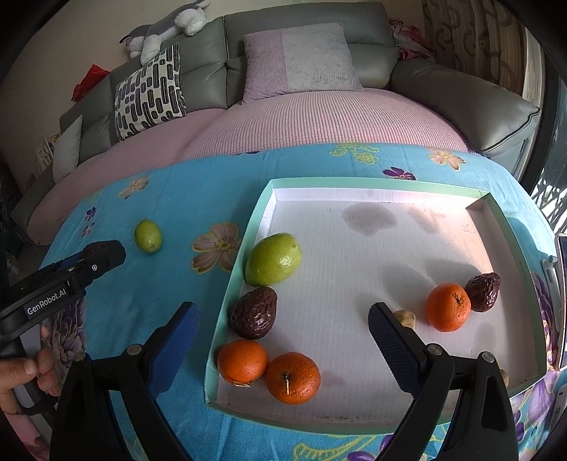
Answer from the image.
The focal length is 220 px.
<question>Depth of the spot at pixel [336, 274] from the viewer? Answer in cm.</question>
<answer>18.7</answer>
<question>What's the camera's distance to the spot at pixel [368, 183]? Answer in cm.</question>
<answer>22.5</answer>
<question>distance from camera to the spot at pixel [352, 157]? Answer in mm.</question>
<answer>303</answer>
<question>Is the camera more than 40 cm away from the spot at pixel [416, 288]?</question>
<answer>no</answer>
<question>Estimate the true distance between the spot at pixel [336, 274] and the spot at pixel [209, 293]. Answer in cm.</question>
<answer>12.1</answer>
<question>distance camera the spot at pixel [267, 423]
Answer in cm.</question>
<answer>9.8</answer>
